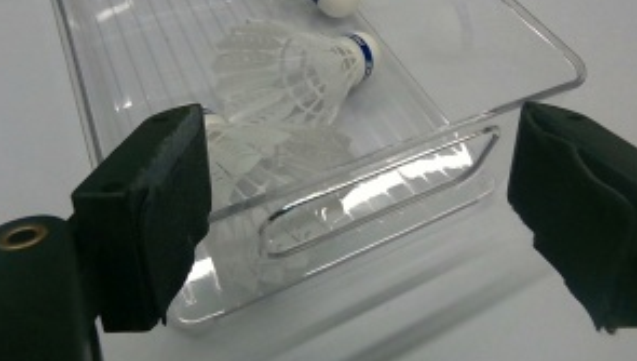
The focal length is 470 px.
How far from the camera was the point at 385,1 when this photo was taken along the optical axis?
0.962 ft

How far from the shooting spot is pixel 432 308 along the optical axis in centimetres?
18.7

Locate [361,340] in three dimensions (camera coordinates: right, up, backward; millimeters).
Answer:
(16, -59, -178)

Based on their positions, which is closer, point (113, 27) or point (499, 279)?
point (499, 279)

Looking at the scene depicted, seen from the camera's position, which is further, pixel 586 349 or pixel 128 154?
pixel 586 349

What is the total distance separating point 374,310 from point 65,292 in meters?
0.138

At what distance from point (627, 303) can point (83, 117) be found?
8.53 inches

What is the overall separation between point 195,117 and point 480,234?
0.148 m

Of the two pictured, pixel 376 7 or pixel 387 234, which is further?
pixel 376 7

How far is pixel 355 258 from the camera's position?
0.643 feet

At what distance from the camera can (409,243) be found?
20.1cm

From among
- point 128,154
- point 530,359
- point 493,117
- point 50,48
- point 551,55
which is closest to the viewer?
point 128,154

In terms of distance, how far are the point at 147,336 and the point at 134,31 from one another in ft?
0.551

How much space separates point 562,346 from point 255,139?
5.58 inches

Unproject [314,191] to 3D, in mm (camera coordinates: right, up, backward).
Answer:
(-1, -3, -128)

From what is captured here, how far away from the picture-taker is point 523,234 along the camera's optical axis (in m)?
0.208

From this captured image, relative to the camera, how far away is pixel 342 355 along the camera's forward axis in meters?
0.175

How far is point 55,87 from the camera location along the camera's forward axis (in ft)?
0.760

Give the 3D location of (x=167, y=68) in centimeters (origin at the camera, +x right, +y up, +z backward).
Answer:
(-7.9, 5.9, -24.5)

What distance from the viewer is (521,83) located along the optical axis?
261 millimetres

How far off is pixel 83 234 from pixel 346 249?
13.2 cm

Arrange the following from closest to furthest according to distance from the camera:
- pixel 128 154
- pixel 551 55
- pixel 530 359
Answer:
pixel 128 154
pixel 530 359
pixel 551 55

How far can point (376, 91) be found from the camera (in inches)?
9.70
